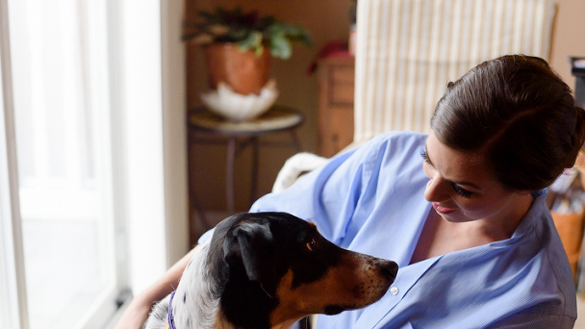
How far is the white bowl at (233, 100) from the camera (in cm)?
262.5
